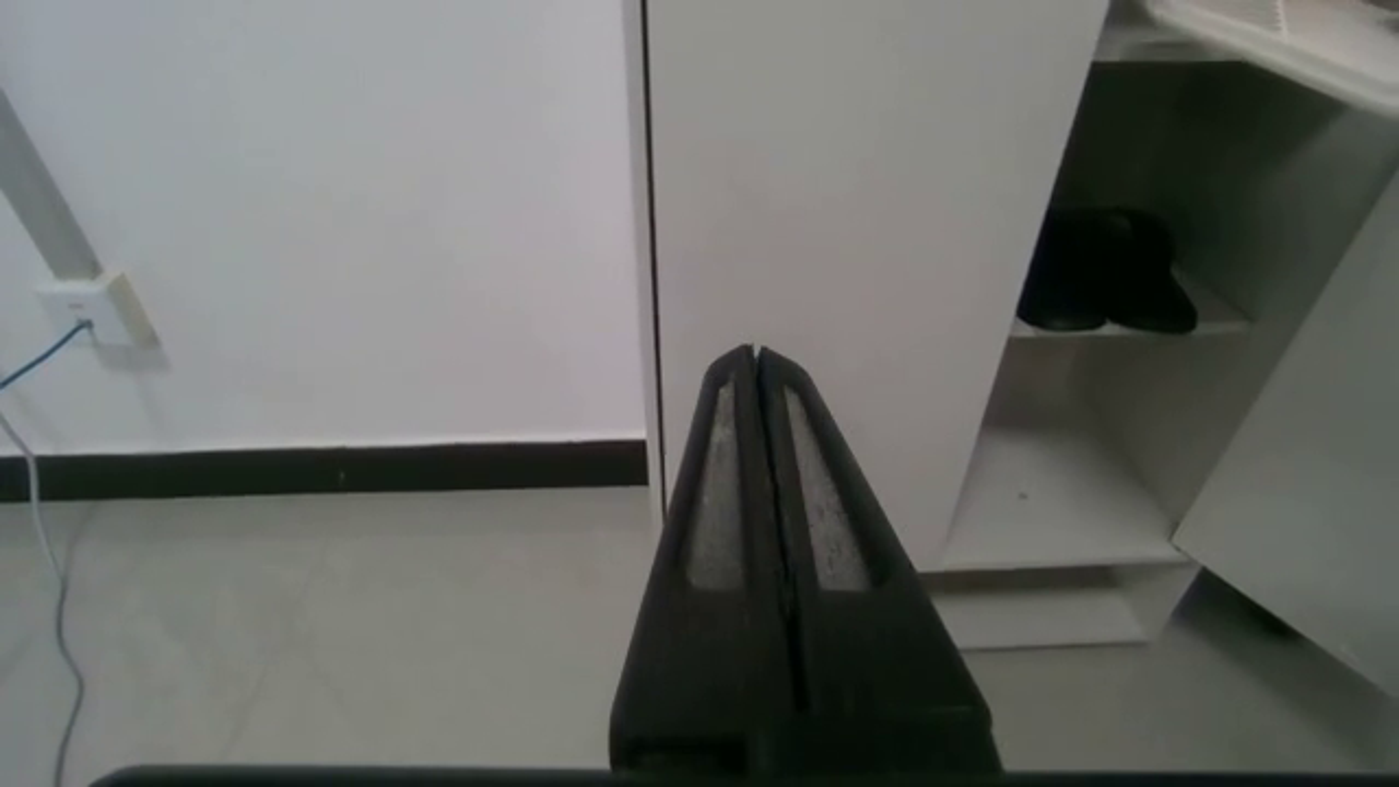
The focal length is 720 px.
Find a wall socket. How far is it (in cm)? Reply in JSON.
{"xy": [99, 302], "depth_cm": 66.0}
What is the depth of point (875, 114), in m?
0.366
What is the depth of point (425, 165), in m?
0.618
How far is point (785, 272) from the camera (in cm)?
41.5
